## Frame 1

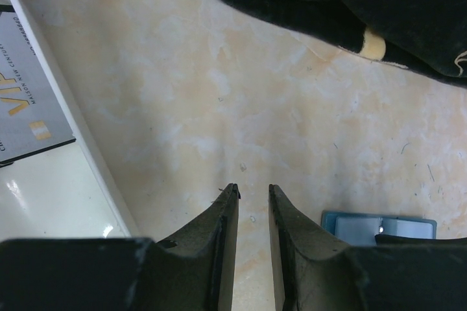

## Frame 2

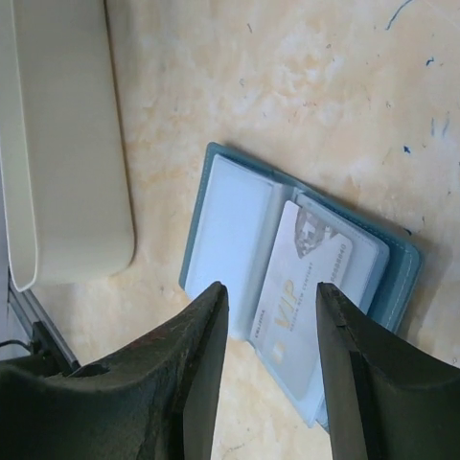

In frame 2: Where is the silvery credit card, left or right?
right

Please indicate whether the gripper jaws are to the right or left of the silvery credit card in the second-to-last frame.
right

